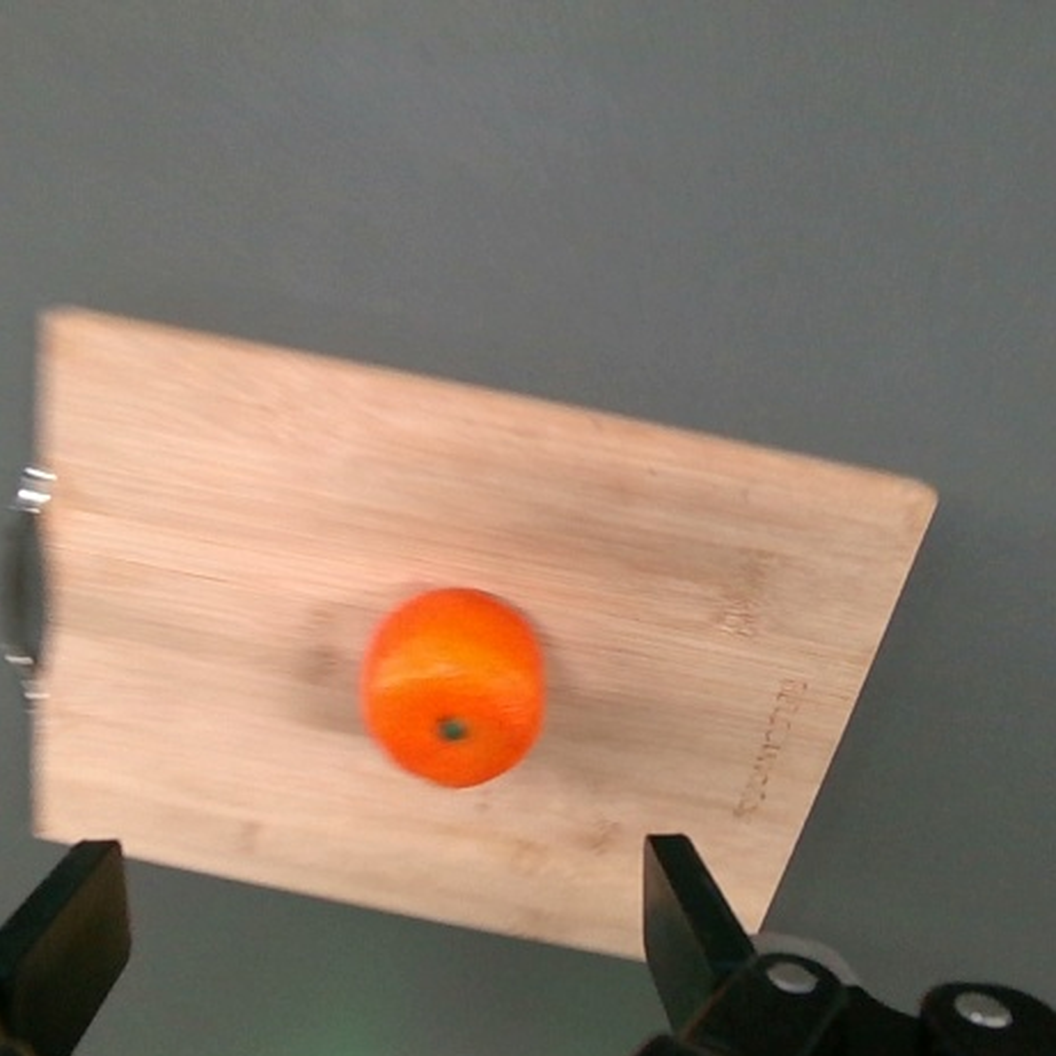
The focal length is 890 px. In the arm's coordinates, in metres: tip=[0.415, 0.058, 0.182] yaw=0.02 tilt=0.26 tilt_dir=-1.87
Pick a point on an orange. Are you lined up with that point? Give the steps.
Orange: pixel (454, 663)
Spot straight below the gripper: (457, 558)
Gap right in the image ≈ 0.002 m
Gap up in the image ≈ -0.019 m
Image right, in the arm's axes = (cos(yaw), sin(yaw)) = (cos(0.02), sin(0.02)) = (1.000, 0.020)
Image up, in the arm's axes = (-sin(yaw), cos(yaw)) = (-0.020, 1.000)
Move = gap right × image right + gap up × image up = 0.002 × (1.000, 0.020) + (-0.019) × (-0.020, 1.000) = (0.002, -0.019) m
Target = tip + move = (0.415, 0.058) + (0.002, -0.019) = (0.417, 0.039) m
Distance to move = √(0.002² + (-0.019)²) = 0.019 m
Lined up (within 0.02 m)? 0.019 < 0.02, so yes
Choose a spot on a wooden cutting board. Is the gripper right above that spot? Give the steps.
Wooden cutting board: pixel (250, 498)
Spot straight below the gripper: (457, 558)
Gap right in the image ≈ -0.079 m
Gap up in the image ≈ 0.025 m
Image right, in the arm's axes = (cos(yaw), sin(yaw)) = (cos(0.02), sin(0.02)) = (1.000, 0.020)
Image up, in the arm's axes = (-sin(yaw), cos(yaw)) = (-0.020, 1.000)
Move = gap right × image right + gap up × image up = -0.079 × (1.000, 0.020) + 0.025 × (-0.020, 1.000) = (-0.080, 0.023) m
Target = tip + move = (0.415, 0.058) + (-0.080, 0.023) = (0.335, 0.081) m
Distance to move = √((-0.080)² + 0.023²) = 0.083 m
Lined up (within 0.02 m)? 0.083 ≥ 0.02, so no
